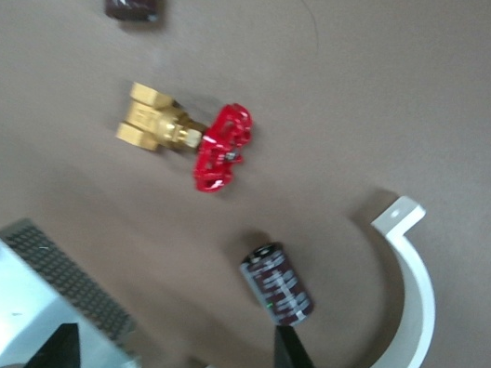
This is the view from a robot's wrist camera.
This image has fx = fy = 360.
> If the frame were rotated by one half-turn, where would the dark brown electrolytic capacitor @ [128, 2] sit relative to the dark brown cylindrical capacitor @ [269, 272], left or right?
Right
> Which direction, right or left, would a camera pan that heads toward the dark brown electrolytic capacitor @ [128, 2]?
Left
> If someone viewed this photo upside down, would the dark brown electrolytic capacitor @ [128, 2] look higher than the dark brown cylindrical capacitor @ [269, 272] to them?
No
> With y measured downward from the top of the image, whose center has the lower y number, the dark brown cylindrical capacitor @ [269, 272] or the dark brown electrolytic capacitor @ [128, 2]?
The dark brown electrolytic capacitor
